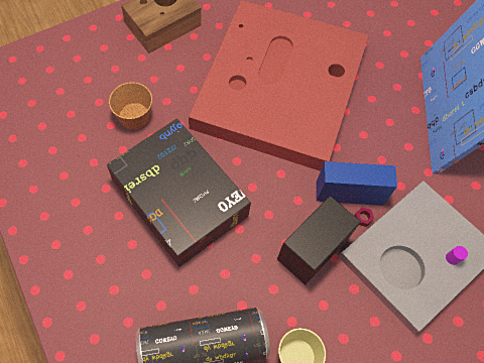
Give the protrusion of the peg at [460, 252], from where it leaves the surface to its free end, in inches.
0.8in
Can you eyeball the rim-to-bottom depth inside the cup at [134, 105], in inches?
1.4in
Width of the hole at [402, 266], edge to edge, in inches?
2.0in
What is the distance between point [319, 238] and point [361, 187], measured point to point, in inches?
3.5in
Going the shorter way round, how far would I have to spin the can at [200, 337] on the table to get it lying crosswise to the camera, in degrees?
12 deg
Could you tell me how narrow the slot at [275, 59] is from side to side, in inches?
1.2in
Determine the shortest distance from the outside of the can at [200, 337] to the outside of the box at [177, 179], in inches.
2.6in
